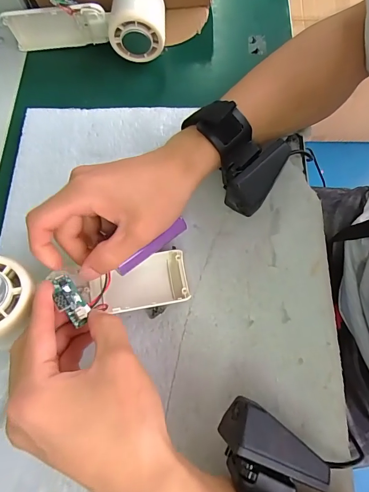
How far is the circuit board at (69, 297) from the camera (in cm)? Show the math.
Edges: (52, 273), (84, 325)
True size ≈ 4.3 cm
Apparent size = √((84 − 52)² + (325 − 273)²) = 61 px
Focal length ≈ 340 px
Depth = focal length × true size / apparent size = 340 × 4.3 / 61 = 24.0 cm
